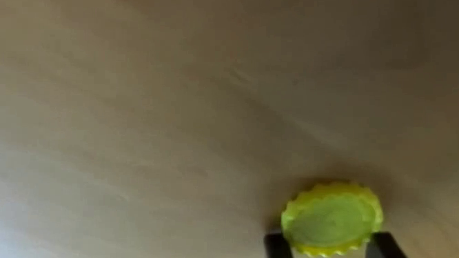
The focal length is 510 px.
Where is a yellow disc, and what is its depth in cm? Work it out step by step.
Position in the image: (333, 216)
Endpoints: (280, 219), (383, 219)
Size in pixels = 383 - 280 = 103 px
True size ~ 3.3 cm
Depth = focal length * true size / size in pixels = 510 * 3.3 / 103 = 16.3 cm
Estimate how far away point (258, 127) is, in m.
0.132
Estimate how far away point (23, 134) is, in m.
0.128
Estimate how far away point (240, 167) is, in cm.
14.3
